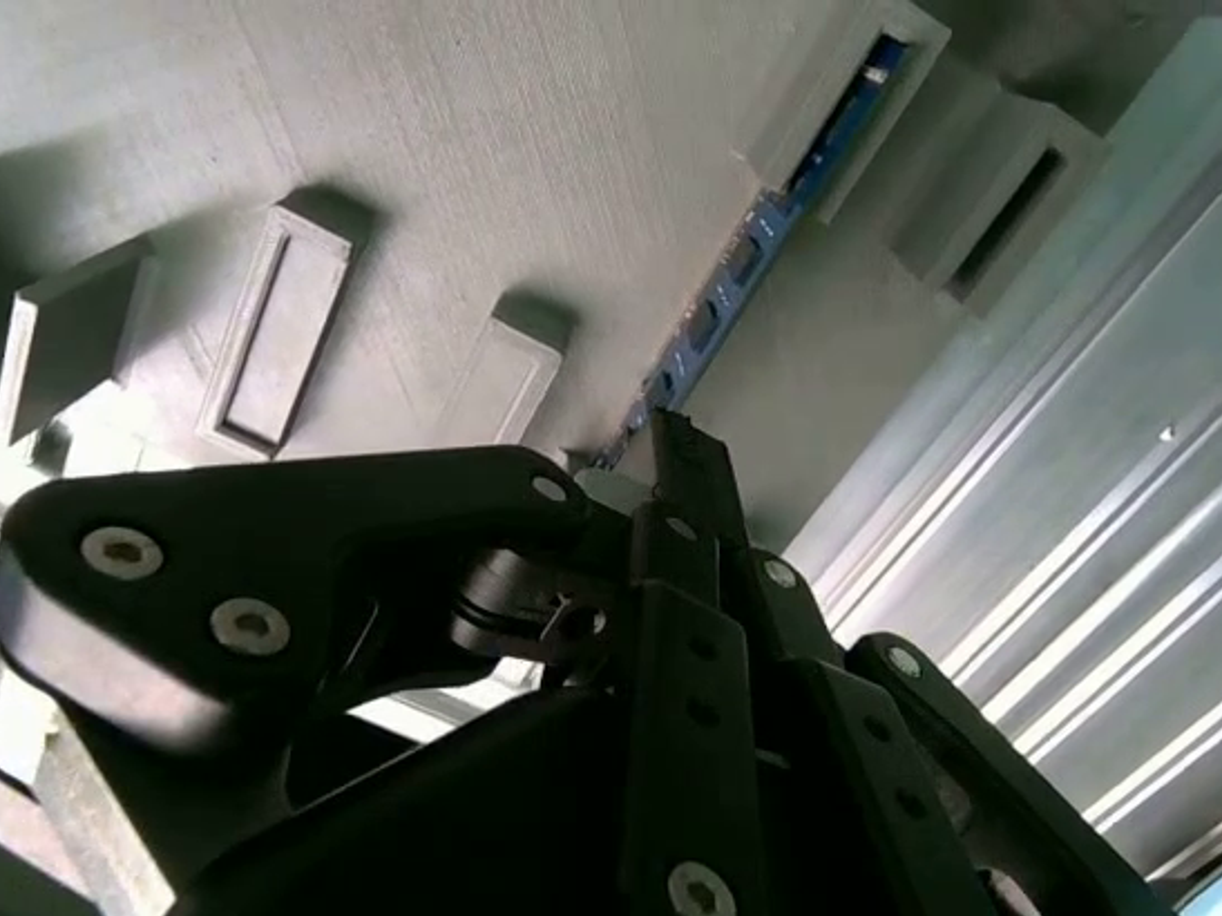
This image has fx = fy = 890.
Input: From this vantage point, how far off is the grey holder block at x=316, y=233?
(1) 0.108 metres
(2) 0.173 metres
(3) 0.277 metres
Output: (2)
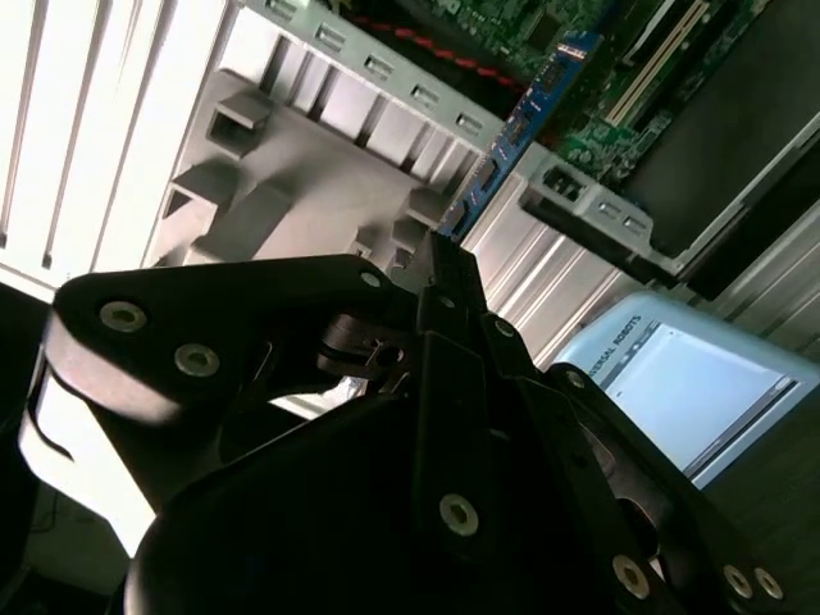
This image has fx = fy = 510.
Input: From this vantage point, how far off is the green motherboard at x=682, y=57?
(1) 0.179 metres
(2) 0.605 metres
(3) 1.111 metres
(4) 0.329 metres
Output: (4)
